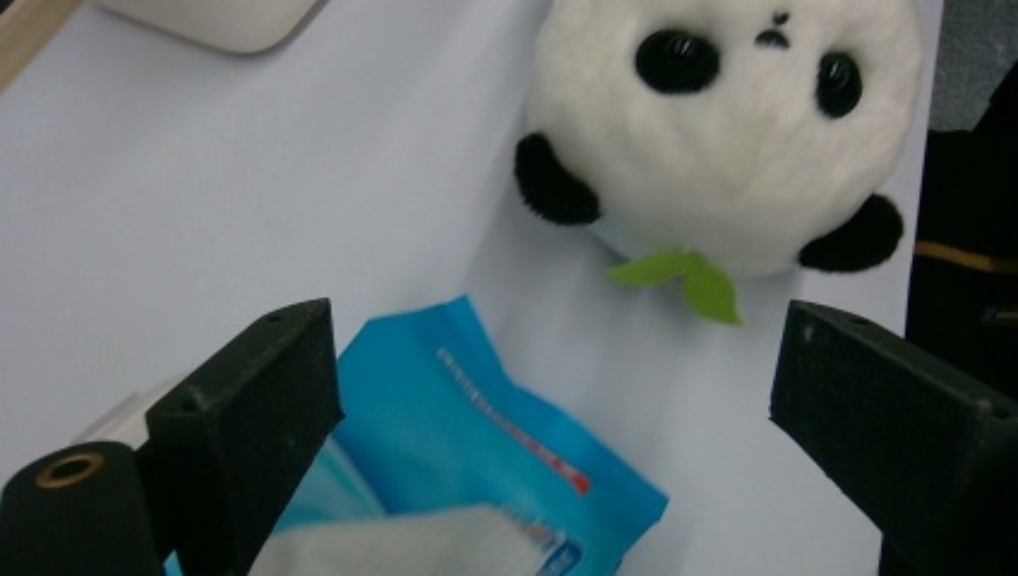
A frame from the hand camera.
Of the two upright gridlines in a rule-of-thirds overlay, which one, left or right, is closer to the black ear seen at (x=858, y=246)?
Right.
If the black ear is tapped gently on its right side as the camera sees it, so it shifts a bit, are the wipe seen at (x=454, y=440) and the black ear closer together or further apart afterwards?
Closer together.
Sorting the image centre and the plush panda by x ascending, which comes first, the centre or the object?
The centre.
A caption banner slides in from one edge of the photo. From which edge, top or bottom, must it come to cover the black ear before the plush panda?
Bottom.
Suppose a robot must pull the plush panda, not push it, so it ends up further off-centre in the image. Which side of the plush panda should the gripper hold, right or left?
Right.
